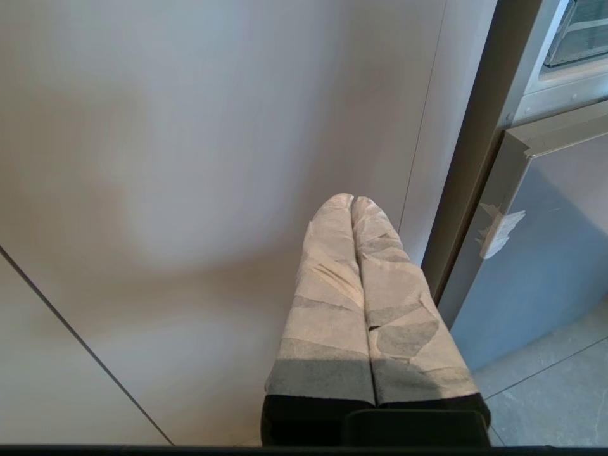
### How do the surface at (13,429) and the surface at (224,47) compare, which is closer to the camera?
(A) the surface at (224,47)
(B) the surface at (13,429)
A

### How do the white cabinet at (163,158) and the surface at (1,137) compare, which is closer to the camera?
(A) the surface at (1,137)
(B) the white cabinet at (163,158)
A

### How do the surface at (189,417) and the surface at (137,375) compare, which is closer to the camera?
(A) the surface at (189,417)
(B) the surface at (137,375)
B

